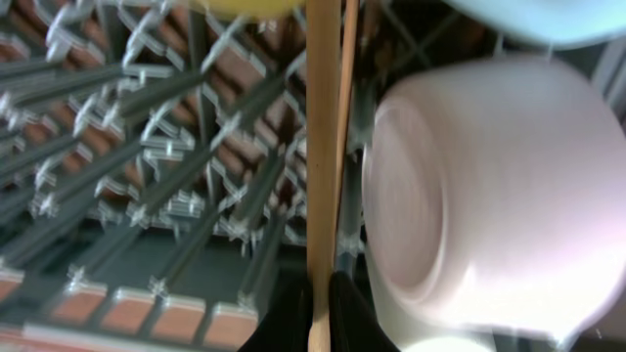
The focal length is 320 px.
Operator: Which has more distance from the camera: point (374,26) or the white bowl seen at (489,186)? Return JSON.
Robot: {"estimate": "point (374,26)"}
Operator: Give me the range from the camera to point (346,288). Use m. Return JSON.
Robot: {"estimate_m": 0.080}
Operator: Report the depth value at point (433,300). Use m. Return JSON.
Robot: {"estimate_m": 0.108}
Operator: Guess how far point (301,112) is from the lens. Use m. Return JSON.
Robot: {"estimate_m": 0.207}
Operator: What's the range from the camera to point (279,200)? Use m. Return JSON.
Robot: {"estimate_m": 0.246}
Operator: Given point (531,107) and point (21,319), return the one farther from the camera. Return JSON.
Robot: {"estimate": "point (21,319)"}
